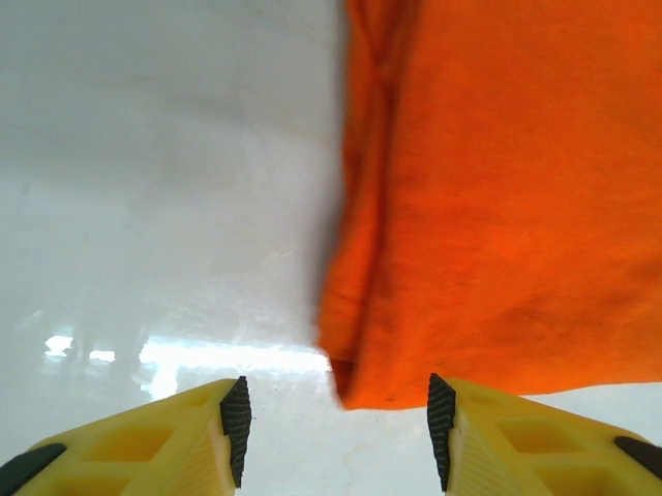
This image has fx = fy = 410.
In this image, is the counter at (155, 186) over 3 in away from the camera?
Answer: Yes
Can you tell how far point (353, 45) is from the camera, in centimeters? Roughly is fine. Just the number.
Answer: 15
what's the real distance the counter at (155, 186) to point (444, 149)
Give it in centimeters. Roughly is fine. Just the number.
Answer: 11
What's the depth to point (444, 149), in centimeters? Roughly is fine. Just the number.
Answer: 15
